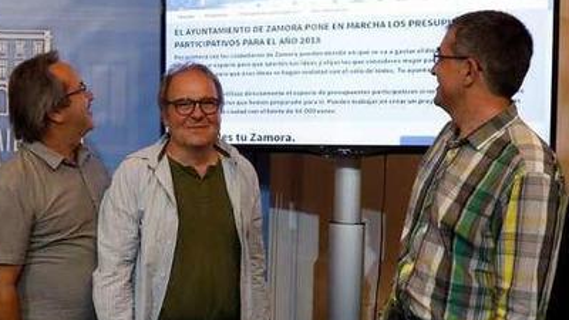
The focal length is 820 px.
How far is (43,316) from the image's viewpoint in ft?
6.81

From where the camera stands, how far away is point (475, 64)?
1.80 meters

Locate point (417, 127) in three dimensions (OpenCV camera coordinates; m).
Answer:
(0.40, -0.10, 2.59)

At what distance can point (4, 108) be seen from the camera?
115 inches

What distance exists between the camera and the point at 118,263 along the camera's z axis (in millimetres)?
2003

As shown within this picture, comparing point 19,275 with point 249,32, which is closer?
point 19,275

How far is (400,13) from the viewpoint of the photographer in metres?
2.58

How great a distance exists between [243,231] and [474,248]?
0.60 metres

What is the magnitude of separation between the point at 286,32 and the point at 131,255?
101 centimetres

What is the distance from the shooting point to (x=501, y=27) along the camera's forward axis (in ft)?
5.89

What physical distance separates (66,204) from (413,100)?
112 centimetres

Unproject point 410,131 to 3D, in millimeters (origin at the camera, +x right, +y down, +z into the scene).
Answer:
(382, -86, 2590)

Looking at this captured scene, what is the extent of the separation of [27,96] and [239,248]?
69 cm

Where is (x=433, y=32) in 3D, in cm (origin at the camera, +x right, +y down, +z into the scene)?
(44, -38, 255)

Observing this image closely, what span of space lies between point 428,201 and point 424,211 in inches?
1.0

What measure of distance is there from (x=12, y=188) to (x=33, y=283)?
263 mm

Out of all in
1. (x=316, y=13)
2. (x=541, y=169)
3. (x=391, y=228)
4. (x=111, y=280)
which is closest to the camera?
(x=541, y=169)

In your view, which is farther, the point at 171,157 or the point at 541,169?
the point at 171,157

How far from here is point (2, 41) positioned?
2883 mm

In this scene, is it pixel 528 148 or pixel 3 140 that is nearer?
pixel 528 148

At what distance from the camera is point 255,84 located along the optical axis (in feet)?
8.92

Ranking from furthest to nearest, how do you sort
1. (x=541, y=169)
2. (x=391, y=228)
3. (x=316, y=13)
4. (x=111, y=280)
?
(x=391, y=228) → (x=316, y=13) → (x=111, y=280) → (x=541, y=169)

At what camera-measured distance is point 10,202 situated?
6.55ft
